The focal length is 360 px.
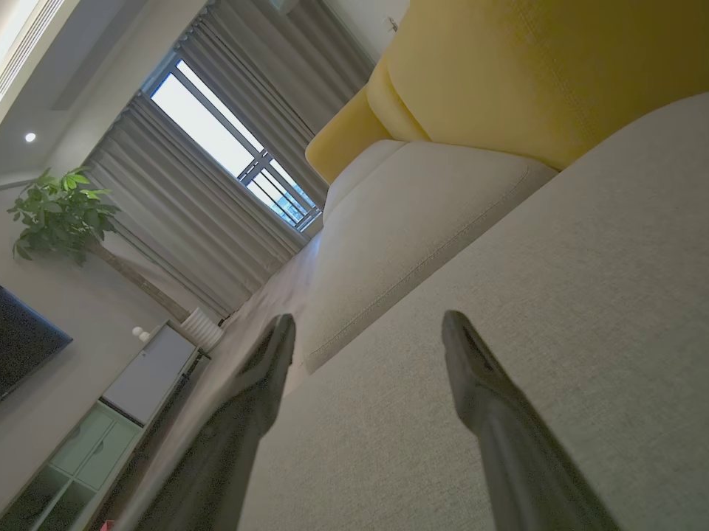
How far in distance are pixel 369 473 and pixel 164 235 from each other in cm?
413.1

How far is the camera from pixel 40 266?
9.423ft

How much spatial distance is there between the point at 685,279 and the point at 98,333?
3491 millimetres

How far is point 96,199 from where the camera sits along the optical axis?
313.6cm

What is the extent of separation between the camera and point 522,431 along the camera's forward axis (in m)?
0.072

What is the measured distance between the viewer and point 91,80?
327.3 cm

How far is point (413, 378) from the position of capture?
0.301 meters

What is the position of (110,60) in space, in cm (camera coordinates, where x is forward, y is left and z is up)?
(326.9, 211.9, 177.9)

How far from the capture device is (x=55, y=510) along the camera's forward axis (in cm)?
172.3

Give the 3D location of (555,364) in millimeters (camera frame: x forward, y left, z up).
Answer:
(218, -125, -62)

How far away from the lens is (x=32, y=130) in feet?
10.286

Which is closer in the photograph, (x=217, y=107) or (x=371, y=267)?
(x=371, y=267)

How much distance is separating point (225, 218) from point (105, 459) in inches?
96.79

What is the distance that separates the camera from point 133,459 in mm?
2406

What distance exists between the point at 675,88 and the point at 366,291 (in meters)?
0.522

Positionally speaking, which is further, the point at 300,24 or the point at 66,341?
the point at 300,24

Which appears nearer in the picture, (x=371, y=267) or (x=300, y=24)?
(x=371, y=267)

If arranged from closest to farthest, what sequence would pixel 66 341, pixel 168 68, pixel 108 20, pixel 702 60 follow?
pixel 702 60
pixel 66 341
pixel 108 20
pixel 168 68

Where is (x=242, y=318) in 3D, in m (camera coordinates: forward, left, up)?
(3.439, 1.057, -0.502)

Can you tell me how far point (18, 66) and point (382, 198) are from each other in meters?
3.061

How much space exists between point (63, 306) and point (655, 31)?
11.674 ft

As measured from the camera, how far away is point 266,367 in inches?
3.34

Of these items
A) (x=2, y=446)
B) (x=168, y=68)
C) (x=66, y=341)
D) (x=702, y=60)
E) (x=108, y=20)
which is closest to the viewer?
(x=702, y=60)
